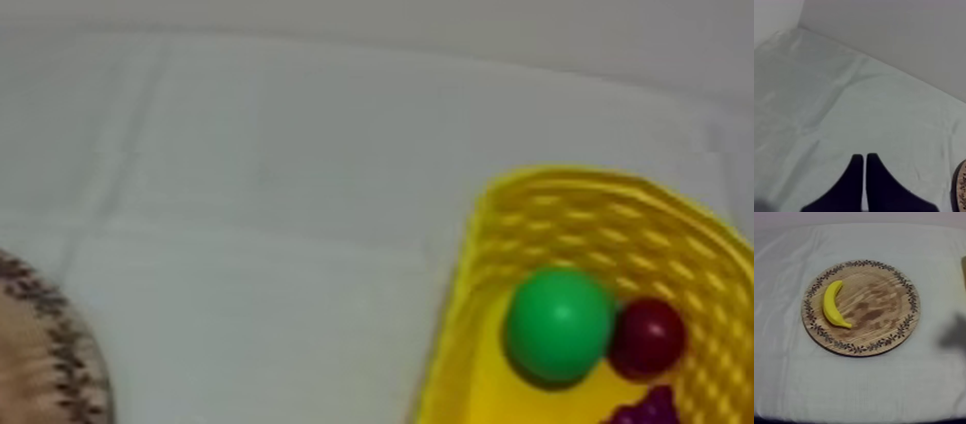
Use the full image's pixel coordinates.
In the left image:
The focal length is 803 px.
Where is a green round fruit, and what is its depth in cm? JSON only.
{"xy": [559, 323], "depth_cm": 42.5}
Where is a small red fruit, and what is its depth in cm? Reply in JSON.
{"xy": [649, 334], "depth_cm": 43.0}
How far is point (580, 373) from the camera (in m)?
0.437
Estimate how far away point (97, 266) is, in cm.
52.5
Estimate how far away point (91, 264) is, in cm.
52.6
